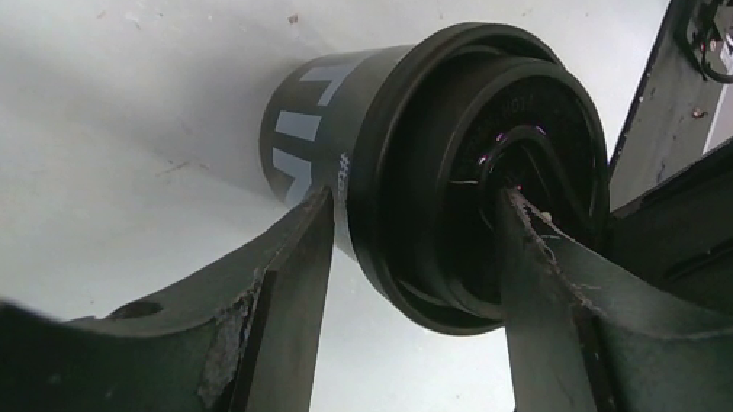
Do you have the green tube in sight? No
Point to the cup, then give the depth in m. column 311, row 125, 0.166 meters
